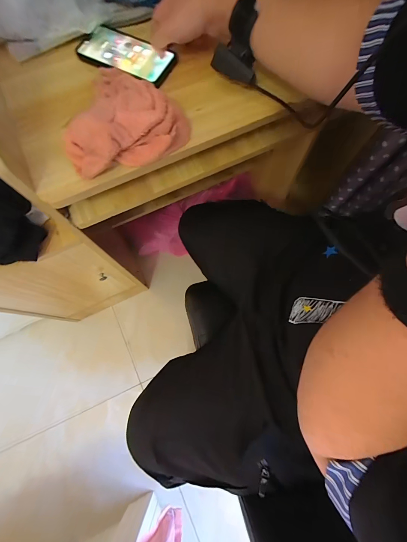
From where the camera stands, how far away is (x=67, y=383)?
101.5 centimetres

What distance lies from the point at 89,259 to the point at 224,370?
43.0 centimetres

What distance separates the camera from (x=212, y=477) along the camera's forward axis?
40.1 centimetres

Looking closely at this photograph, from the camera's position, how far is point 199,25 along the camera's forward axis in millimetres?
398

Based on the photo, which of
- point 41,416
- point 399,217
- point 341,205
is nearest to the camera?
point 399,217

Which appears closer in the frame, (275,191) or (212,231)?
(212,231)

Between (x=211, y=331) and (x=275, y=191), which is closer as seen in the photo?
(x=211, y=331)

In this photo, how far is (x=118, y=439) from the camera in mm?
945

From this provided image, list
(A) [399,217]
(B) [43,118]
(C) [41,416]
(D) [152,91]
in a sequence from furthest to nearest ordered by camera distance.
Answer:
(C) [41,416], (B) [43,118], (D) [152,91], (A) [399,217]

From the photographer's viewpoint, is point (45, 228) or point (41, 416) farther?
point (41, 416)

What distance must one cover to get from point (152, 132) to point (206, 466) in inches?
20.70

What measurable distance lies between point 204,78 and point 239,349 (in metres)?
0.50

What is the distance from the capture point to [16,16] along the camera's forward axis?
411 mm

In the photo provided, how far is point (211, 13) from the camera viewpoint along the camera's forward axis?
377mm

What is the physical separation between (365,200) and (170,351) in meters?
0.88

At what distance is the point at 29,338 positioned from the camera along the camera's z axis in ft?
3.39

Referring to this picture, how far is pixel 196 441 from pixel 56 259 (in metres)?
0.47

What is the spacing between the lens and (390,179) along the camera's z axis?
0.59 meters

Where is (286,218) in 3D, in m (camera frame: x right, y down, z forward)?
(0.189, -0.120, 0.571)

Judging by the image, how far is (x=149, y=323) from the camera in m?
1.07

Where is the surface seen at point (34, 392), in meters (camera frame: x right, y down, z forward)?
(-0.661, 0.478, 0.983)

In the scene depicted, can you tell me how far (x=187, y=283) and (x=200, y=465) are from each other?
2.519 feet

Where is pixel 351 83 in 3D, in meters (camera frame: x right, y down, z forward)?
(0.139, -0.177, 0.236)
